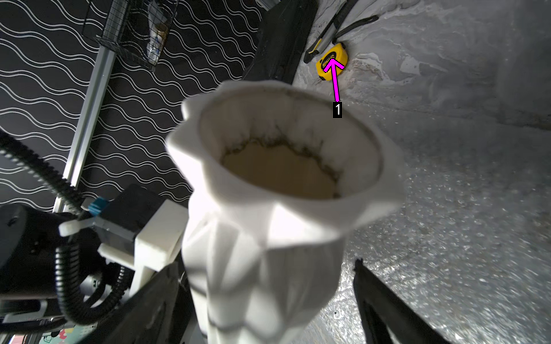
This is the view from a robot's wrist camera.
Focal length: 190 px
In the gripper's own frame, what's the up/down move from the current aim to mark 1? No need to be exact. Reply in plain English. The up/down move of the end effector in its own frame that lines it up with mark 1 is 10 centimetres up.
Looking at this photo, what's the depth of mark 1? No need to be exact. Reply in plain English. From where the picture was taken, mark 1 is about 37 centimetres away.
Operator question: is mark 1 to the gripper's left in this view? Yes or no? no
